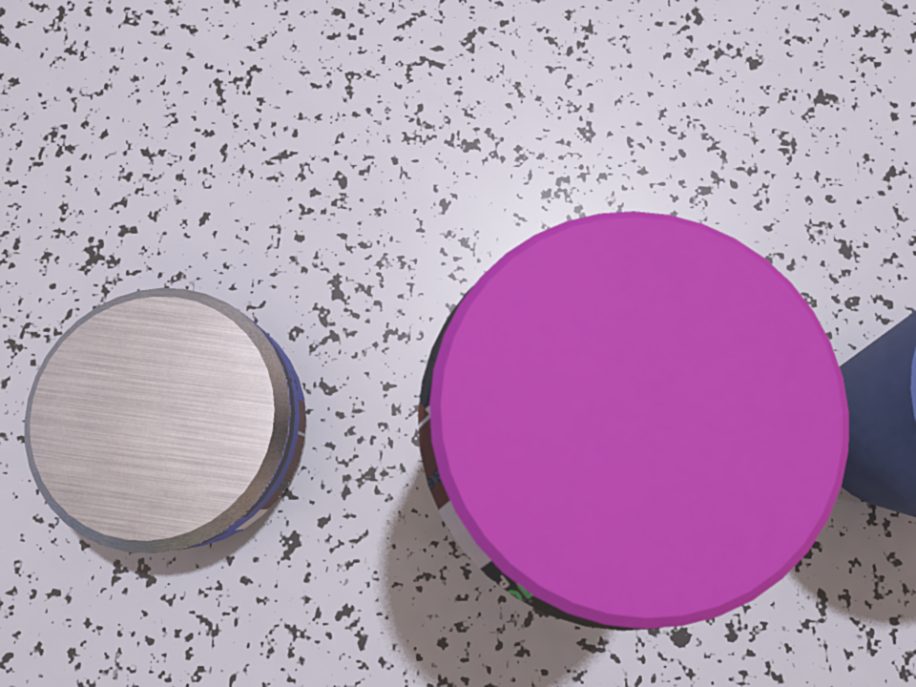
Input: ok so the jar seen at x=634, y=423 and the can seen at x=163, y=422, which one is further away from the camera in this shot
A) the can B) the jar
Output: A) the can
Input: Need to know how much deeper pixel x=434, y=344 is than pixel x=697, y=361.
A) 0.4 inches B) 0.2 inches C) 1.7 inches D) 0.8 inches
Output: D) 0.8 inches
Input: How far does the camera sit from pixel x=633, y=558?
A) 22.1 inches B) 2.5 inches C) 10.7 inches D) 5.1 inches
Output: D) 5.1 inches
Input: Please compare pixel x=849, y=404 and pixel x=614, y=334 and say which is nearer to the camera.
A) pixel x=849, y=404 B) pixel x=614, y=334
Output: B) pixel x=614, y=334
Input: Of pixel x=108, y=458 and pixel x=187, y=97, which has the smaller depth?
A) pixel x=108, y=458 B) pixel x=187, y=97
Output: A) pixel x=108, y=458
